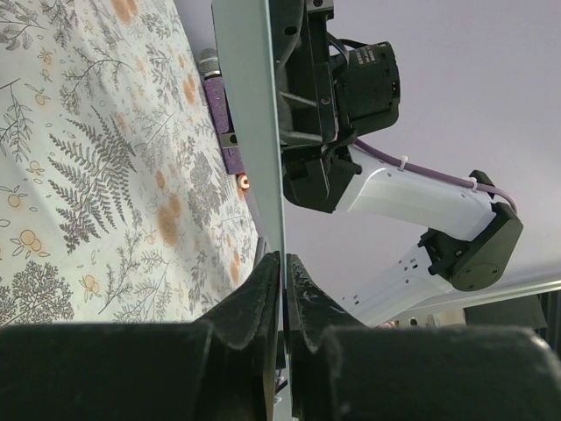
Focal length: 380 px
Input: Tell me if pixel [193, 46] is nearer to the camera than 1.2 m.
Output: yep
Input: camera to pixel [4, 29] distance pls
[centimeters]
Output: 26.3 cm
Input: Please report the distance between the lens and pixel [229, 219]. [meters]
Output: 0.673 m
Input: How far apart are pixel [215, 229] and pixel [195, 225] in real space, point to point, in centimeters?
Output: 7.3 cm
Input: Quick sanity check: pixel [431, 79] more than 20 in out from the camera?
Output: yep
